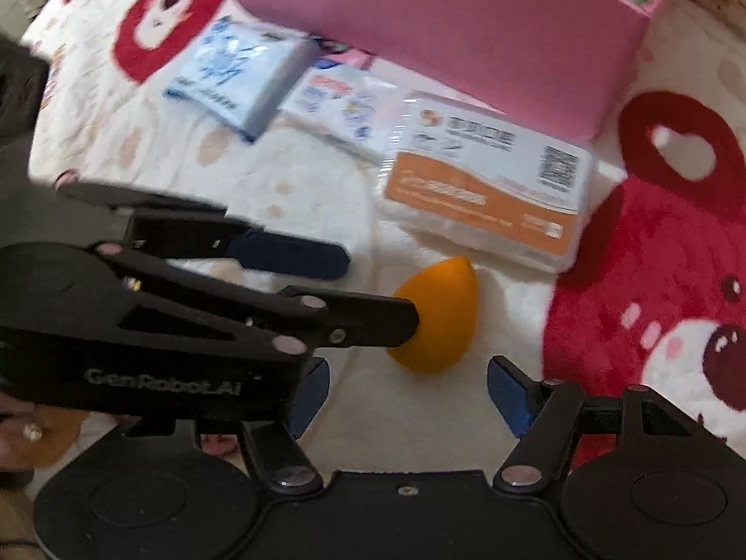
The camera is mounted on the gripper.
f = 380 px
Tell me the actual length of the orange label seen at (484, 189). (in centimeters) Roughly 8.0 centimeters
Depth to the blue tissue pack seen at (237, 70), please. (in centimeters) Roughly 22.0 centimeters
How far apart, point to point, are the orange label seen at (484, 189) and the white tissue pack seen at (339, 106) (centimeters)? Roughly 9.8 centimeters
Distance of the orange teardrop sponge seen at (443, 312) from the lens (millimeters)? Roughly 153 millimeters
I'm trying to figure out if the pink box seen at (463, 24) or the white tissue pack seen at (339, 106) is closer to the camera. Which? The pink box
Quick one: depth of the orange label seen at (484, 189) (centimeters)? Roughly 15.1 centimeters
